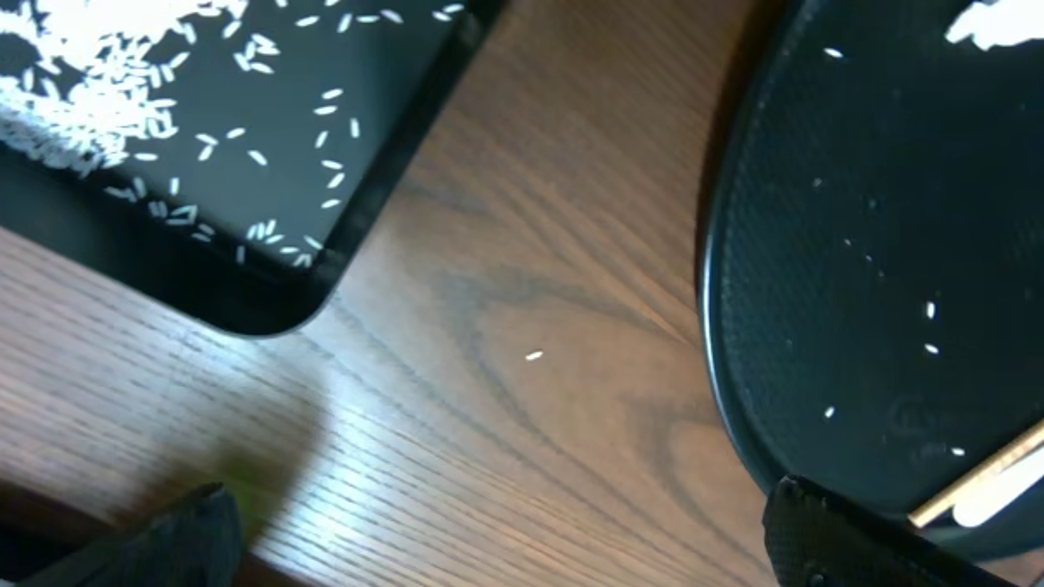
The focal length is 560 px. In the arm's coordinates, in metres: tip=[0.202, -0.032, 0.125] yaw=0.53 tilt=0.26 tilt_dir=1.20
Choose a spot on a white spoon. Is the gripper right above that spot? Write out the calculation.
White spoon: pixel (981, 503)
Going straight down, the gripper lands at: (432, 296)
Error right in the image ≈ 0.295 m
Error up in the image ≈ -0.126 m
Image right, in the arm's axes = (cos(yaw), sin(yaw)) = (cos(0.53), sin(0.53)) = (0.863, 0.506)
Image up, in the arm's axes = (-sin(yaw), cos(yaw)) = (-0.506, 0.863)
Move = error right × image right + error up × image up = 0.295 × (0.863, 0.506) + (-0.126) × (-0.506, 0.863) = (0.318, 0.041) m
Goal = tip + move = (0.202, -0.032) + (0.318, 0.041) = (0.520, 0.009) m
Length of the move = √(0.318² + 0.041²) = 0.321 m
Lined up (within 0.02 m)? 0.321 ≥ 0.02, so no
